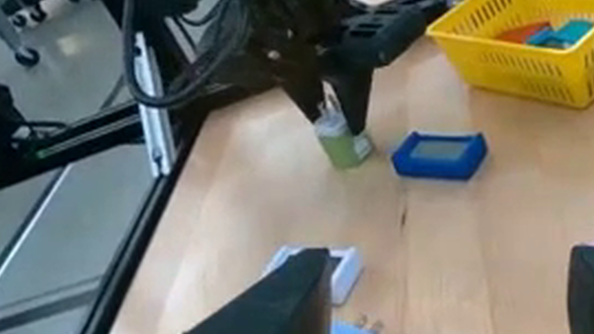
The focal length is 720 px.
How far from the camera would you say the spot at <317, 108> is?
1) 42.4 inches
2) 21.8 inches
2)

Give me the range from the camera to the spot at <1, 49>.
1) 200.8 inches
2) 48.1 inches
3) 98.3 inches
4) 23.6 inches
1)

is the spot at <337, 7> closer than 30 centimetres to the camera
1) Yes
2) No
2)

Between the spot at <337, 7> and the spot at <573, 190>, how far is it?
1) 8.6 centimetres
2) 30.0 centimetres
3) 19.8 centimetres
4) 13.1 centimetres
3)

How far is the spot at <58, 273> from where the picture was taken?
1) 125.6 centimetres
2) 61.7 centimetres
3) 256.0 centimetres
3)

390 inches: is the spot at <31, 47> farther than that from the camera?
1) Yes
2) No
2)

